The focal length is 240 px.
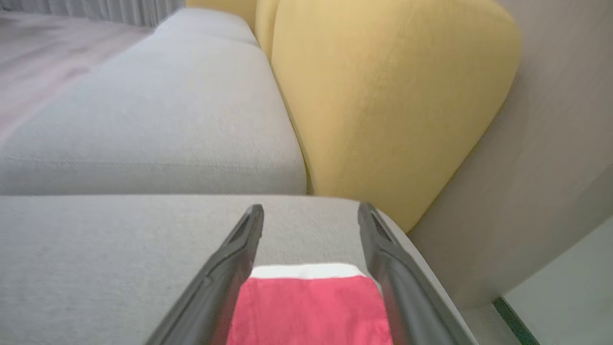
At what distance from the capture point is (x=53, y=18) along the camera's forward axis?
7.486ft

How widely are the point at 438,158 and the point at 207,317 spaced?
517 mm

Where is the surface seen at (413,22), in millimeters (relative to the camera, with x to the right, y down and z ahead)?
(151, -240, 326)

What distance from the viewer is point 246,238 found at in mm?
87

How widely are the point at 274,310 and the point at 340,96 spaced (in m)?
0.389

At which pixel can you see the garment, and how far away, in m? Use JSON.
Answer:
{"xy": [311, 306], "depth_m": 0.194}

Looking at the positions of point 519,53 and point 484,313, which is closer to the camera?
point 519,53

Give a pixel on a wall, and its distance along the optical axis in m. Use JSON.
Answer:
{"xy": [541, 182], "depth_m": 0.402}

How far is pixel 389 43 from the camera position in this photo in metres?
0.345

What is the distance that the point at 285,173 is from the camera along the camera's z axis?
0.489 meters

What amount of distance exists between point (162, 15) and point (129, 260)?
3534 mm

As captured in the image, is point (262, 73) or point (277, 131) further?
point (262, 73)

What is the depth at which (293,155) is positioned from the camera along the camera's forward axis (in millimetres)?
518

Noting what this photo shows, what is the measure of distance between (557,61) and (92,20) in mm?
3822

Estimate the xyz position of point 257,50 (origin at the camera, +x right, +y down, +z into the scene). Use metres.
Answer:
(-0.234, -0.678, 1.121)

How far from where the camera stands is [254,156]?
1.529 ft

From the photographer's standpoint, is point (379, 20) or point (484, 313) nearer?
point (379, 20)

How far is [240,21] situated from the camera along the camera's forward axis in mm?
1731

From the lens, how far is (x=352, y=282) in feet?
0.749
